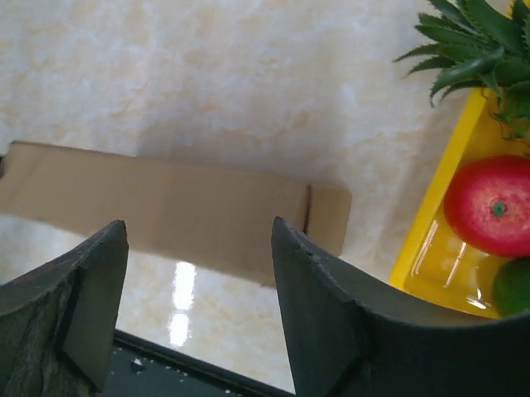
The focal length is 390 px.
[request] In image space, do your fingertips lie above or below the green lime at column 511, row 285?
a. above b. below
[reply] a
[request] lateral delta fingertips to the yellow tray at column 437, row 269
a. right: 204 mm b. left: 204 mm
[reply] a
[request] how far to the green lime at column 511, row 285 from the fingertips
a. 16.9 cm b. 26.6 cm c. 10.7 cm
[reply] b
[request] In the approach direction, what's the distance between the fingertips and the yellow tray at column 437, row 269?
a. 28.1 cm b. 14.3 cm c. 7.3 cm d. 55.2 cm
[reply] c
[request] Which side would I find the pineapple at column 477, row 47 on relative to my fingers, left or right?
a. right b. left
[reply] a
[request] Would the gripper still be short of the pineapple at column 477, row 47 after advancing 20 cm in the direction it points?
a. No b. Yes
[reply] a
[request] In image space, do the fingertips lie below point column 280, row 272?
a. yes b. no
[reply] b
